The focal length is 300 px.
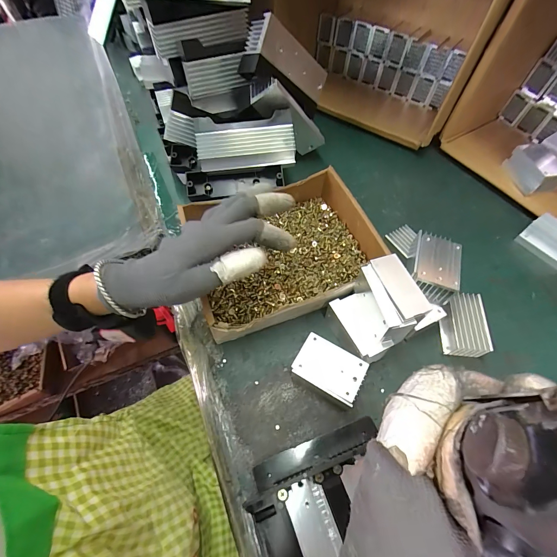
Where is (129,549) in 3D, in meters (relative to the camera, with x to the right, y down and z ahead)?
(-0.100, 0.182, 0.204)

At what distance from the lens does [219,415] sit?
1.006 feet

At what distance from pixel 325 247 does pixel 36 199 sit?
0.438 m

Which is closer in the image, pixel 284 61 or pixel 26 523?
pixel 26 523

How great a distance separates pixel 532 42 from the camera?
0.415m

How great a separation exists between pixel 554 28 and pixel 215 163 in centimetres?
50.3

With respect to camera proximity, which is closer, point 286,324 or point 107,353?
point 286,324

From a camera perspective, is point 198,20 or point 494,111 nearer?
point 198,20

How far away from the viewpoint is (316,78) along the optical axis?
0.427m

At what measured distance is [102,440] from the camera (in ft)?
0.810

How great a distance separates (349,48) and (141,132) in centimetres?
39.8

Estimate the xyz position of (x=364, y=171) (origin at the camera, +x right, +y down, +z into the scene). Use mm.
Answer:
(134, -169, 477)

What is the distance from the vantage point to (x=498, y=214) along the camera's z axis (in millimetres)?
442

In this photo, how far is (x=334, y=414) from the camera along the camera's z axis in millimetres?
308

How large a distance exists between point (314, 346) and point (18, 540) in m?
0.239

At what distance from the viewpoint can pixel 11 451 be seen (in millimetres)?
175

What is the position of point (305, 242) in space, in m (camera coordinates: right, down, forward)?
(0.036, -0.047, 0.397)

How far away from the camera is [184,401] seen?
1.545ft

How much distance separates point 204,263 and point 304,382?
16.8 centimetres

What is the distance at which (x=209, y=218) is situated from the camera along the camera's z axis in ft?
0.911

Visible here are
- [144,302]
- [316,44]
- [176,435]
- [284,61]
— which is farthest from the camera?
[316,44]

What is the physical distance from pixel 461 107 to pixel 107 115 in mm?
598

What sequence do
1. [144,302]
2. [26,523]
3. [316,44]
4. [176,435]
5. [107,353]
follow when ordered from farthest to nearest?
[107,353], [316,44], [176,435], [144,302], [26,523]
